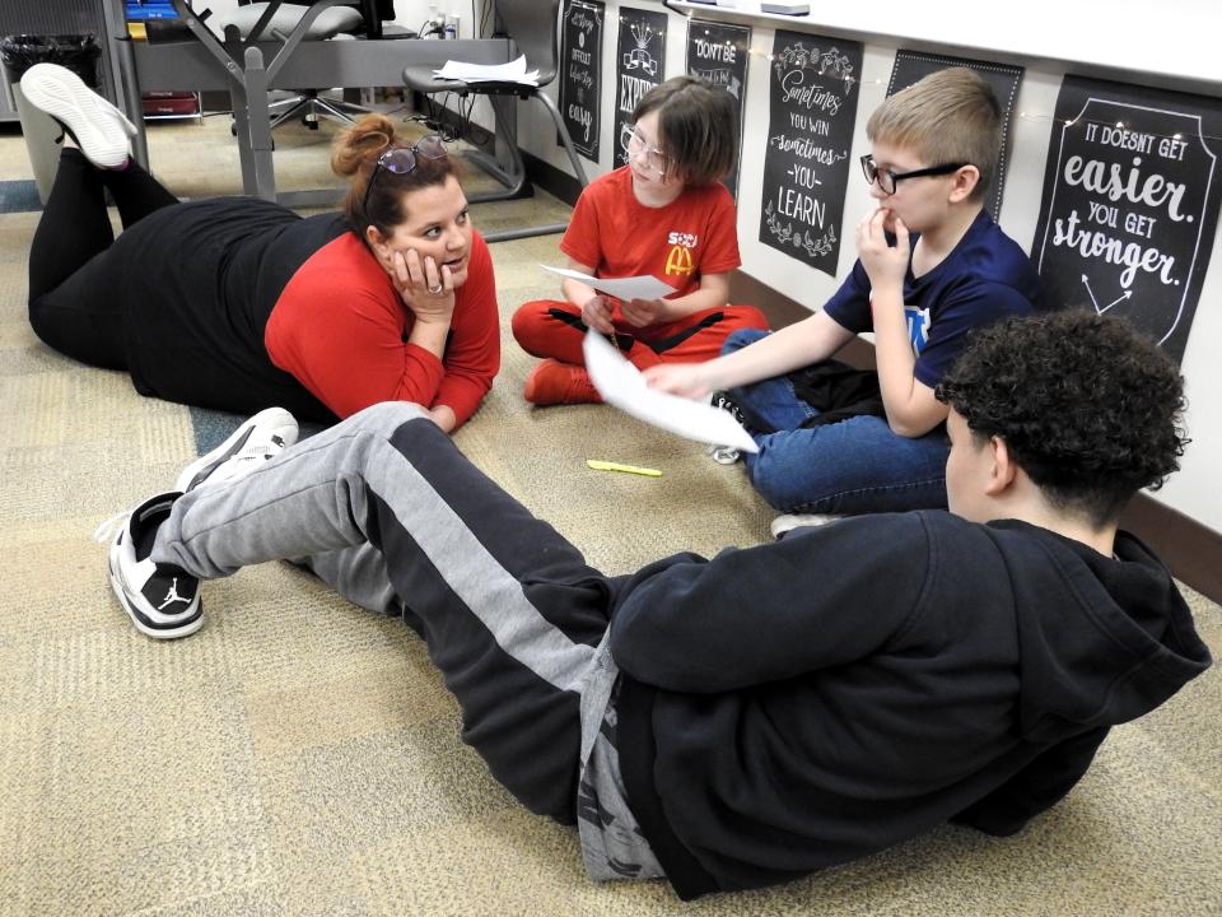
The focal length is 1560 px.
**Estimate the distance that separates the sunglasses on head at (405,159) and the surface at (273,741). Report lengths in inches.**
34.3

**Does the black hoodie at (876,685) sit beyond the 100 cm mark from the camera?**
Yes

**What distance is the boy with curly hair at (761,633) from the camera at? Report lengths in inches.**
57.1

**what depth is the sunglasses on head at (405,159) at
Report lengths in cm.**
223.7

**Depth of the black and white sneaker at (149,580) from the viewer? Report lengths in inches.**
76.8

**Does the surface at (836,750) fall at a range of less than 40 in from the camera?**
No

